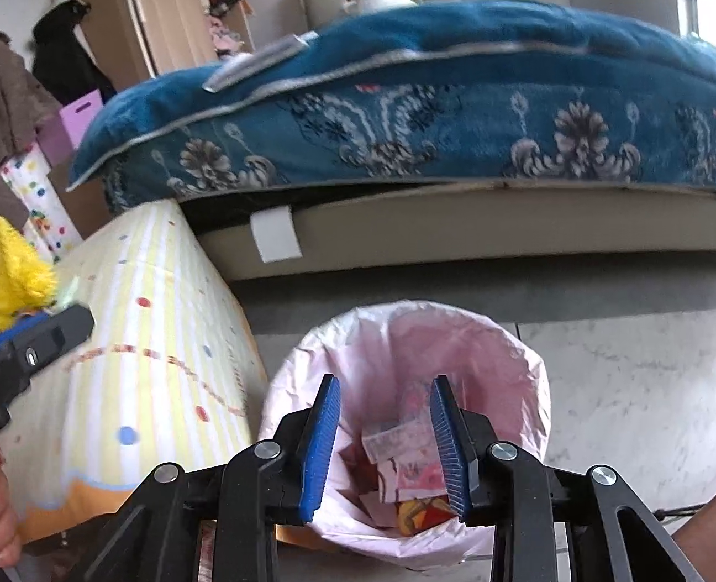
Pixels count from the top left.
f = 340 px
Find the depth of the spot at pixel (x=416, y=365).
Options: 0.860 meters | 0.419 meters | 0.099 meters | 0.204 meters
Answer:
0.419 meters
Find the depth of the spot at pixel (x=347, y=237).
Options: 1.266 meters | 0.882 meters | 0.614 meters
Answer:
0.614 meters
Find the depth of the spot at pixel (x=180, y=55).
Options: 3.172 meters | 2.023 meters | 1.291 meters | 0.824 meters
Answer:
1.291 meters
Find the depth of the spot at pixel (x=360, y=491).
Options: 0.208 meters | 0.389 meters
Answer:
0.389 meters
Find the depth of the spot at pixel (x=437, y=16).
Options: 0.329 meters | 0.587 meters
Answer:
0.329 meters
